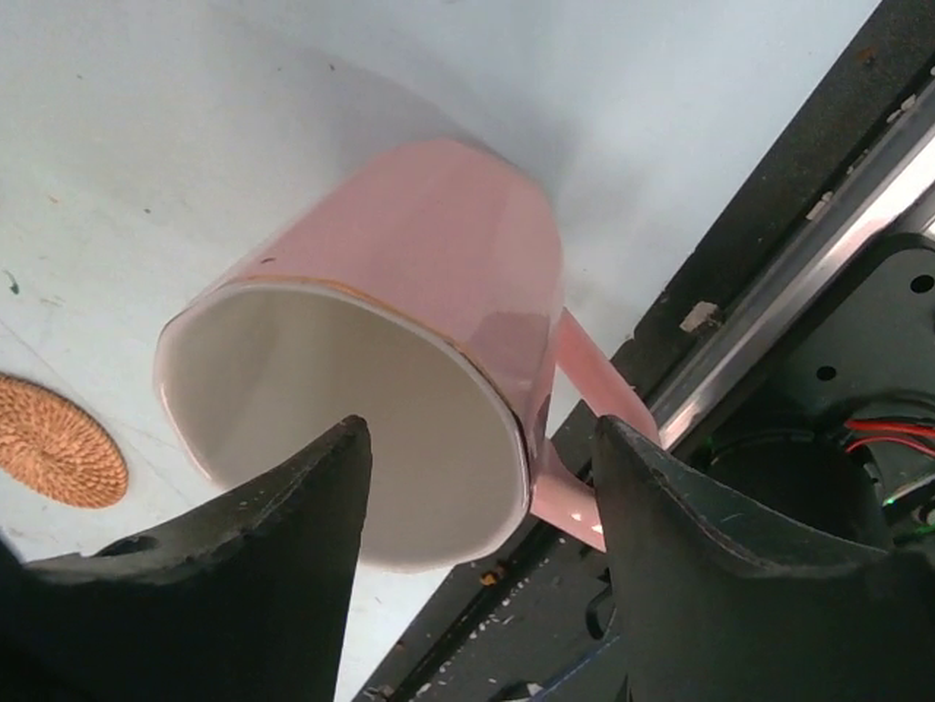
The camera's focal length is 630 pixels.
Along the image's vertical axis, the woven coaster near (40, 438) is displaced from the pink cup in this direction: down.
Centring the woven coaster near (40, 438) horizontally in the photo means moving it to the right.
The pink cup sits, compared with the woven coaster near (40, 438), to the right in the photo.
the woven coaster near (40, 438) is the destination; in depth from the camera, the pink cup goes farther
